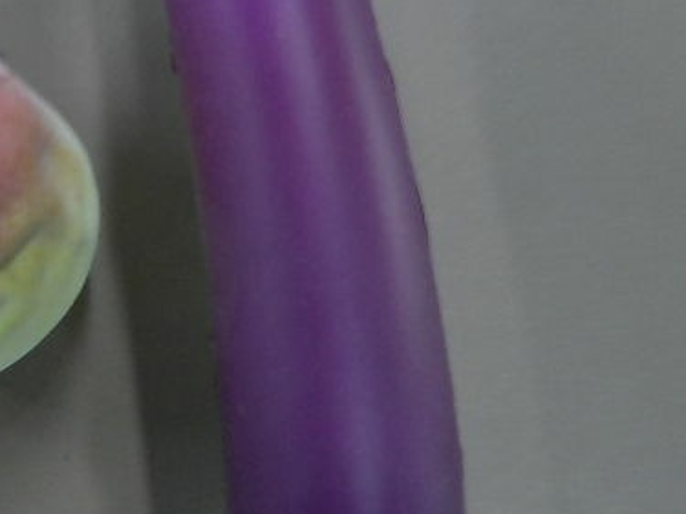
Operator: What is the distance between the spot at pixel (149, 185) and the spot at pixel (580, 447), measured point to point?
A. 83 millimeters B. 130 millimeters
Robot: B
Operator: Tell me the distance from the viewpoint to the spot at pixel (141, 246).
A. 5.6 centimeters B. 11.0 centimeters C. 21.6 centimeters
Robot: C
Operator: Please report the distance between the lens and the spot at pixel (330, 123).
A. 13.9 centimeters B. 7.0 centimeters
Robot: A
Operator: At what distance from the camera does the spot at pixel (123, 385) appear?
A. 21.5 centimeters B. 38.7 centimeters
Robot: A
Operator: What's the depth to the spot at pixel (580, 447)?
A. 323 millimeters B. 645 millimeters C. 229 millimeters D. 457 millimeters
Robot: C
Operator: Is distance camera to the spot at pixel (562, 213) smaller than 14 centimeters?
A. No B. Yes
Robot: A
